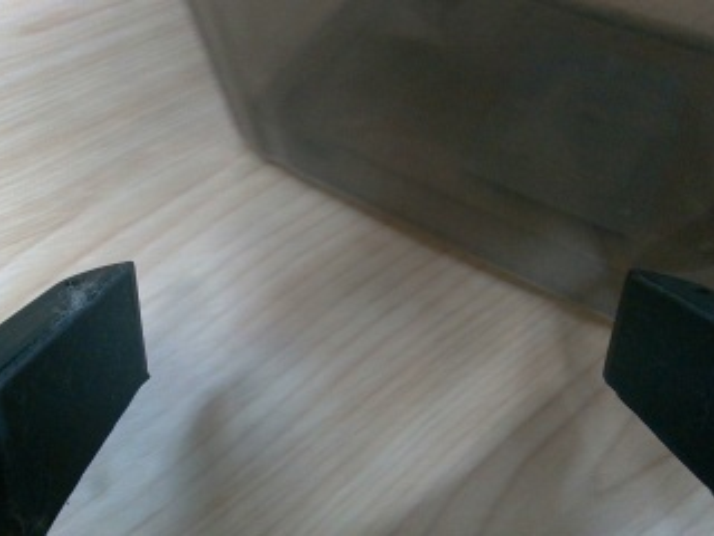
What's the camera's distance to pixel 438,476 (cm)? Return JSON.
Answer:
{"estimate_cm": 10.4}
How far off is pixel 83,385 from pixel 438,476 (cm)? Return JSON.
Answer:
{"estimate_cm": 7.3}
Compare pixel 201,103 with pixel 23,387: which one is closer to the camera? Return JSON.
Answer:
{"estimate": "pixel 23,387"}
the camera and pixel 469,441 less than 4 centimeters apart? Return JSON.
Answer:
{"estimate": false}
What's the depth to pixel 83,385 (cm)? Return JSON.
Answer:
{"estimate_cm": 6.7}
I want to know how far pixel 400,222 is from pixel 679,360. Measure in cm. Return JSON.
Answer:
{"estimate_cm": 7.6}
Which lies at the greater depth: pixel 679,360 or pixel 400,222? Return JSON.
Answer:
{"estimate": "pixel 400,222"}
